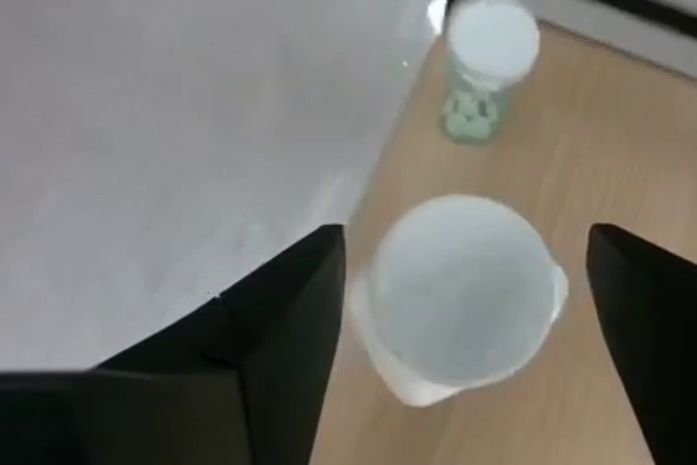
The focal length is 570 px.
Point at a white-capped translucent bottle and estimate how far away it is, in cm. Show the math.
Position in the image: (493, 26)
Edges: (448, 67), (525, 72)
Size in the image = √((525 - 448)² + (72 - 67)²) = 77 px
True size ≈ 2.3 cm
Distance = focal length × true size / size in the image = 570 × 2.3 / 77 = 17.0 cm
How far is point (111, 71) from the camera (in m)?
0.381
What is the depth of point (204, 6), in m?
0.403
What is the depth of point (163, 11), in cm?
39.9
